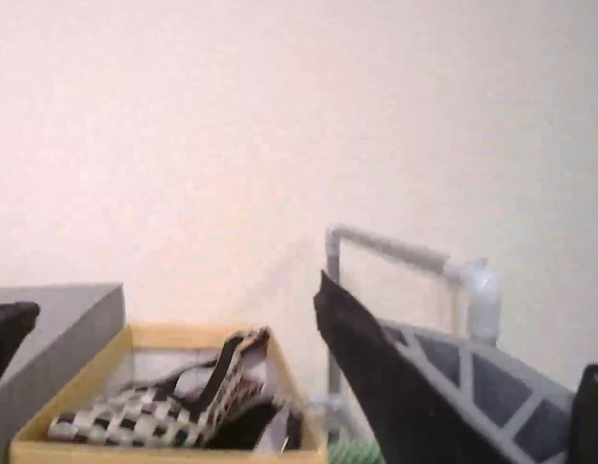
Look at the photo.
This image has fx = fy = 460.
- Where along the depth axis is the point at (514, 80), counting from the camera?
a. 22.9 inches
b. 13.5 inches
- a.
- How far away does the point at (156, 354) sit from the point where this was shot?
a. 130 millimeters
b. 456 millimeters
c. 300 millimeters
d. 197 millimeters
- b.
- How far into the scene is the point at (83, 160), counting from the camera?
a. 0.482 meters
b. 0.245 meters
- a.
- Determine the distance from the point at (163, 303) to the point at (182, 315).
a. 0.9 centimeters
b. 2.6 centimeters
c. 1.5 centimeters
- b.
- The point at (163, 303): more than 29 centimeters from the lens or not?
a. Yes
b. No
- a.
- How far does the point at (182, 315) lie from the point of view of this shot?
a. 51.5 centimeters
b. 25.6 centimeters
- a.
